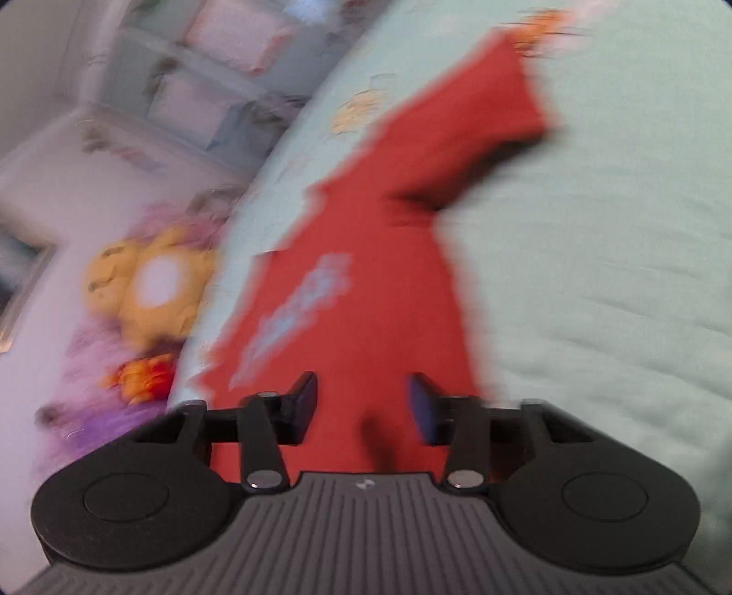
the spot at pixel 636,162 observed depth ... 8 cm
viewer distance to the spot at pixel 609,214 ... 9 cm
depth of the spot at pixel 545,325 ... 10 cm
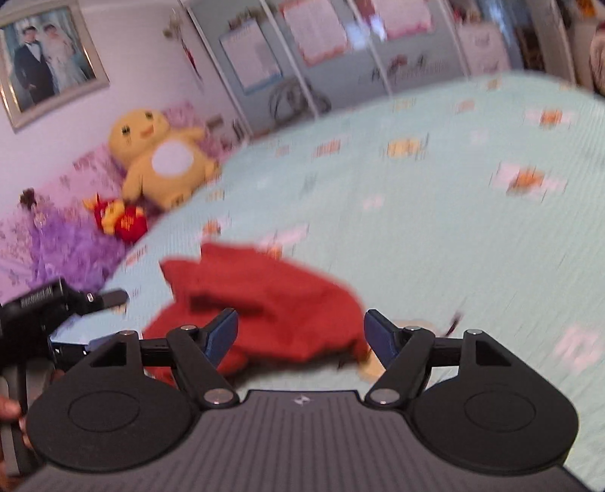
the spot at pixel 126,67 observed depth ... 137 cm
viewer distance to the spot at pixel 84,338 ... 60 cm
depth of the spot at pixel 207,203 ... 105 cm
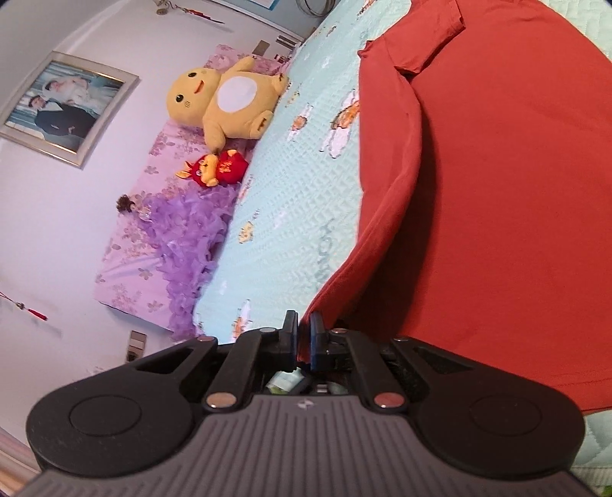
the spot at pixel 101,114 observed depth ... 125 cm
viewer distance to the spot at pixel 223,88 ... 122 cm
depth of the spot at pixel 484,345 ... 15 cm
